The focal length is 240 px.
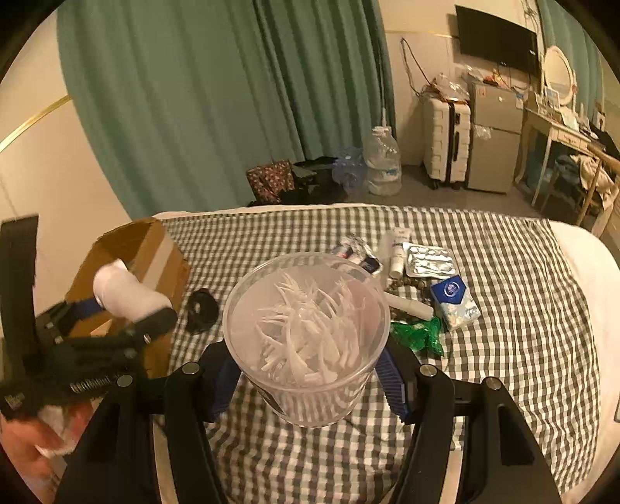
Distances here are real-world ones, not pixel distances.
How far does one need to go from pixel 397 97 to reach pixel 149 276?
6.147ft

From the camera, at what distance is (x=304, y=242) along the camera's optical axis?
44.1 cm

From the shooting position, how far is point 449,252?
1.162 feet

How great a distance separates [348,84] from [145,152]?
152.8cm

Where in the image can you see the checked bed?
(522, 310)

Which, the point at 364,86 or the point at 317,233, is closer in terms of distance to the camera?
the point at 317,233

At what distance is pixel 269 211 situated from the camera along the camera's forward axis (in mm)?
521

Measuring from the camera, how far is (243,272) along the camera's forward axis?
0.424 m

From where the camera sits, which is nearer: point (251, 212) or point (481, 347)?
point (481, 347)

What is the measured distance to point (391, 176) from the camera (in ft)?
4.575

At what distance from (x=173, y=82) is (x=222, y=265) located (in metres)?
0.941

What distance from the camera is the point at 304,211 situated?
476 millimetres

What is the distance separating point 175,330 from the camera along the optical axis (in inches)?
14.64

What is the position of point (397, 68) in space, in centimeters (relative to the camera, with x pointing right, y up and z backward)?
(63.0, 138.0, -122.6)

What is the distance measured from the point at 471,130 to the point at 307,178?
1.232 m

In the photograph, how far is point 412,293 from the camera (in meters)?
0.330

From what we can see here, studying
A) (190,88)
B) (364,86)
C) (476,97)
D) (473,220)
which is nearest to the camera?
(473,220)

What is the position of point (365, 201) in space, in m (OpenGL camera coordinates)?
(0.354, 0.375, -1.488)
